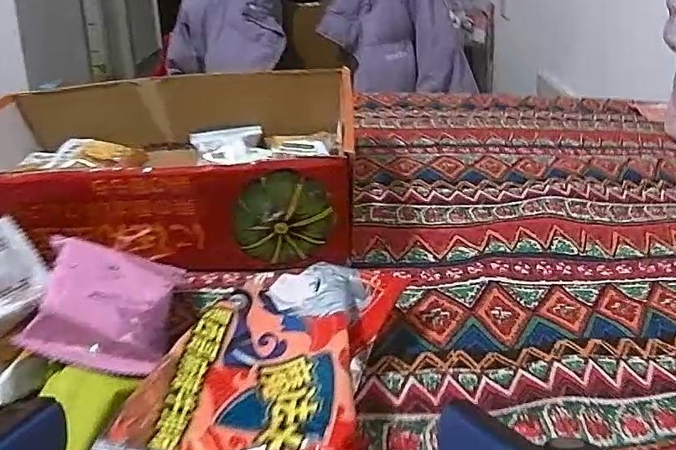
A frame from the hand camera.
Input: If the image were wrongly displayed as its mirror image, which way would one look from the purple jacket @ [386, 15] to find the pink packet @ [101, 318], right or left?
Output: Right
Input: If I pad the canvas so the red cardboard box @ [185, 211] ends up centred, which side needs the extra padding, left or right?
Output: Left
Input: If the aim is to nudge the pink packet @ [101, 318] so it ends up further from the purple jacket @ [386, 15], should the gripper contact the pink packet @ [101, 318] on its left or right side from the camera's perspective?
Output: Right
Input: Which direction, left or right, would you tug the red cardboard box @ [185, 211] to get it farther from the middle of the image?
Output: Left
